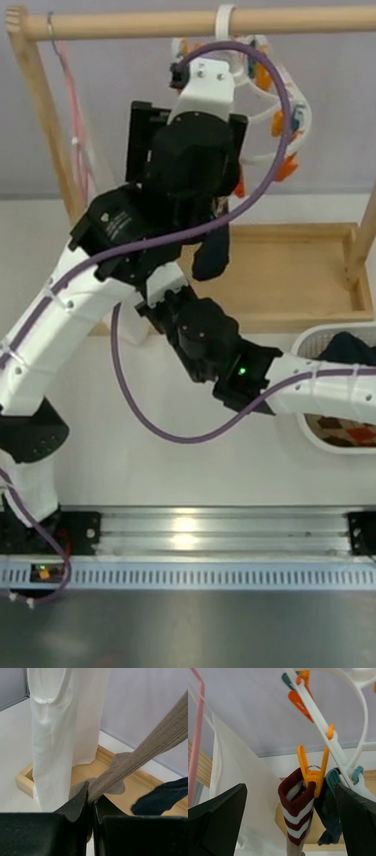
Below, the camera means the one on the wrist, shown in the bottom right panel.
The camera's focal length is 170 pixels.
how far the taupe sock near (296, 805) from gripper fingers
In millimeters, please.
17 millimeters
